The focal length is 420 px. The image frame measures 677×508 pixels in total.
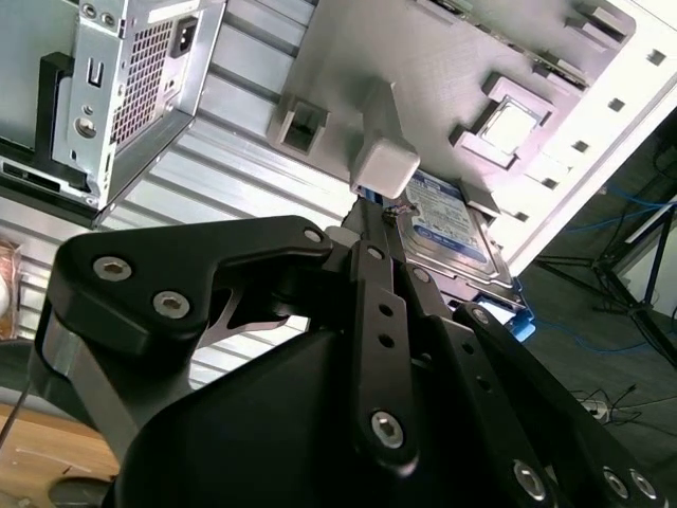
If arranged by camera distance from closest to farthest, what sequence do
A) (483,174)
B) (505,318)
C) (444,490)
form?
1. (444,490)
2. (505,318)
3. (483,174)

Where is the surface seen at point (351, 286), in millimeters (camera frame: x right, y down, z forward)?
(4, 9, 104)

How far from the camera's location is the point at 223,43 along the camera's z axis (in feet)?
1.053

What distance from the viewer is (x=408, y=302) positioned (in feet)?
0.380

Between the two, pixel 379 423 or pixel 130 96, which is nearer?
pixel 379 423

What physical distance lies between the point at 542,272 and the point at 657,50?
47.41 inches

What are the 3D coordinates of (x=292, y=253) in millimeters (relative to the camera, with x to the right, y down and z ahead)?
(-11, 0, 105)

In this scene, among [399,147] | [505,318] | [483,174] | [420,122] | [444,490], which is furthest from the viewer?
[483,174]

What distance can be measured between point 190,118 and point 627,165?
1289 mm

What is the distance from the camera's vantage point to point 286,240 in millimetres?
107

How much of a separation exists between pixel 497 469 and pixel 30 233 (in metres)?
0.505

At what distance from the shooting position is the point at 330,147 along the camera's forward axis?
0.362 meters

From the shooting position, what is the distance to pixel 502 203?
0.395 meters

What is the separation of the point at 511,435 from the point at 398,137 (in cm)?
18.0

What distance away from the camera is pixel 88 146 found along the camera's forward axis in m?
0.191

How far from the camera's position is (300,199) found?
1.310ft

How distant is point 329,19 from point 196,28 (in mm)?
96

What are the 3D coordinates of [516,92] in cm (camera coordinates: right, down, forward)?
(13.8, -12.2, 32.0)

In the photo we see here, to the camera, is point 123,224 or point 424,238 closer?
point 424,238

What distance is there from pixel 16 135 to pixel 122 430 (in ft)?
0.667

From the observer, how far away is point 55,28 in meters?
0.175

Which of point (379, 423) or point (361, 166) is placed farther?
point (361, 166)

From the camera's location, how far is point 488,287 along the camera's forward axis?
26.1cm
